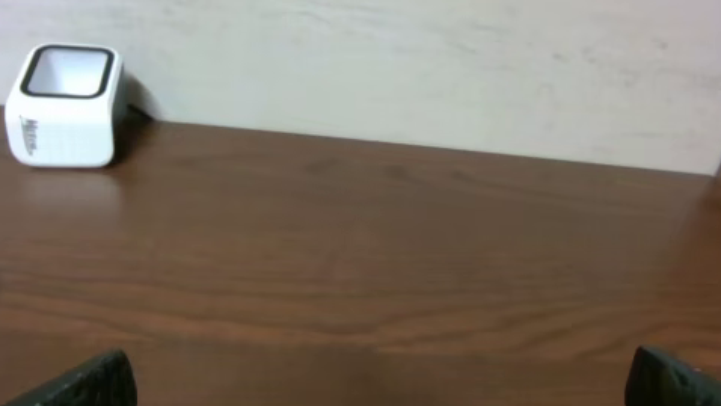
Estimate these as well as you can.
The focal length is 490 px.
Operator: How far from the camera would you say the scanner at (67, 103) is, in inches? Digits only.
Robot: 17.6
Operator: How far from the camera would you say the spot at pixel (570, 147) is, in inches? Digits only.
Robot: 24.9
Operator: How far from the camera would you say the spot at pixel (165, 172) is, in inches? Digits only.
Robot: 19.1
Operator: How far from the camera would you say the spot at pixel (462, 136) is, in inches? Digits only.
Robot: 24.4
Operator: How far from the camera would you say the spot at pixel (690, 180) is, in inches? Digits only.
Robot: 24.4
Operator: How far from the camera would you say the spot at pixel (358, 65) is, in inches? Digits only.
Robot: 22.5
